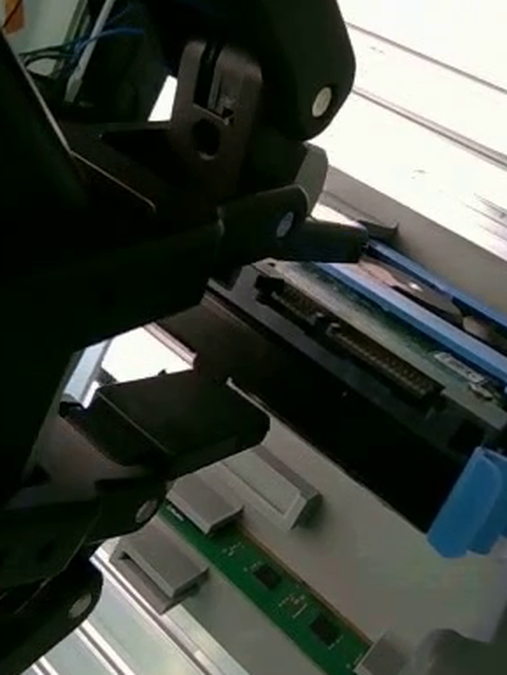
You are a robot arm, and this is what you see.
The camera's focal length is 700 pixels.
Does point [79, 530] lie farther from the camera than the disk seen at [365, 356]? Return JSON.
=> {"result": false}
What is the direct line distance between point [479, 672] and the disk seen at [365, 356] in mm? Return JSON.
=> {"result_mm": 62}
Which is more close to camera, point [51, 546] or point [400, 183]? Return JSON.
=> {"result": "point [51, 546]"}
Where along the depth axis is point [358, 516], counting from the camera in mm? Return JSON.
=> {"result_mm": 284}
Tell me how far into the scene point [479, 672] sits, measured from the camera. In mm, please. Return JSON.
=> {"result_mm": 133}
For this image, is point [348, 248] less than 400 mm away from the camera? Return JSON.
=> {"result": true}
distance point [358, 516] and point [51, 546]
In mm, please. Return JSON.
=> {"result_mm": 205}
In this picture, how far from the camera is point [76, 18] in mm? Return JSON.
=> {"result_mm": 1246}
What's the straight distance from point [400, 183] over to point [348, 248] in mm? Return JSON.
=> {"result_mm": 141}
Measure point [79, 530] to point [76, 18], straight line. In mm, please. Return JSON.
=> {"result_mm": 1342}
